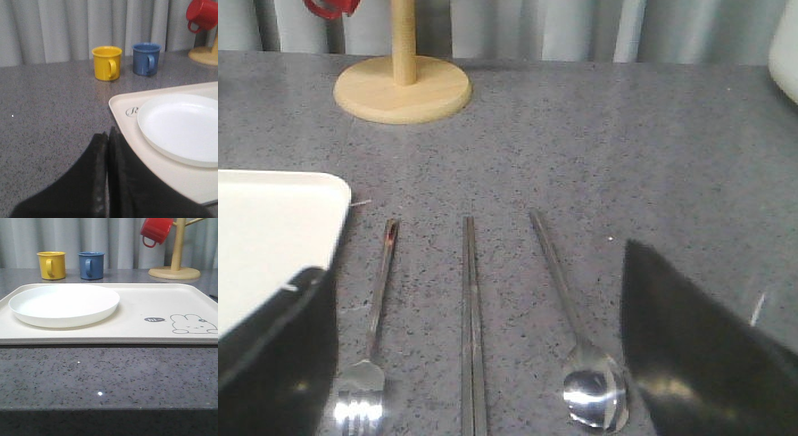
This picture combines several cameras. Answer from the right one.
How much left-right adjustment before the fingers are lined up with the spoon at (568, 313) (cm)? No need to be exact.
right: 6 centimetres
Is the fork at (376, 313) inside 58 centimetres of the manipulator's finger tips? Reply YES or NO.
YES
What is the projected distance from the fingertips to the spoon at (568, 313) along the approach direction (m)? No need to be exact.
0.20 metres
